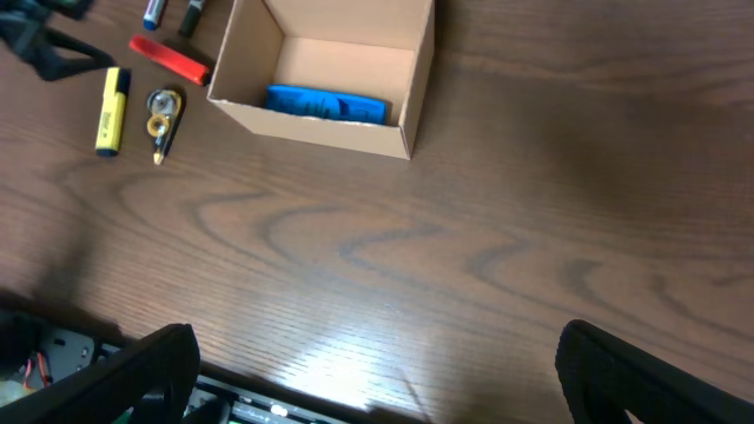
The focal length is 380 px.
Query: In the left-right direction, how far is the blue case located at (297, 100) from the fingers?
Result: left by 3.4 inches
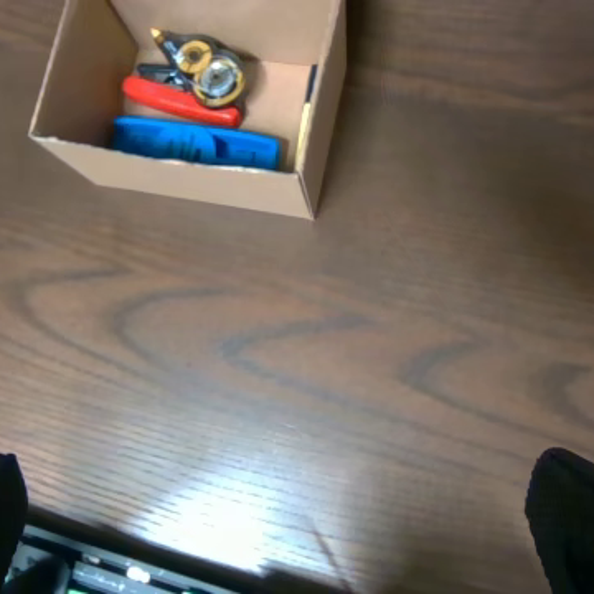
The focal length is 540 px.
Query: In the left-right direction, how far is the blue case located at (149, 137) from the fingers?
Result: left by 3.9 inches
